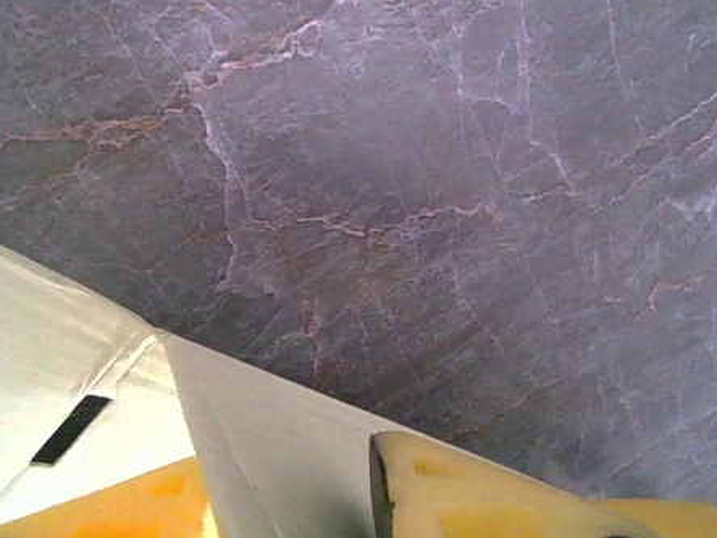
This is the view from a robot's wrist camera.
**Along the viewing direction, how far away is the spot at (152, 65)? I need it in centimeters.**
10.5 centimeters

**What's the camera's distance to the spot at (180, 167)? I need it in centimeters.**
11.5 centimeters

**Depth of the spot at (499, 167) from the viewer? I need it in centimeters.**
15.0 centimeters

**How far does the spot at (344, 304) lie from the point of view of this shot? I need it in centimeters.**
14.7 centimeters

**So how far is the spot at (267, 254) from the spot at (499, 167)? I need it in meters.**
0.058 meters

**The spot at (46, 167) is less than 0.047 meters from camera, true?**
no

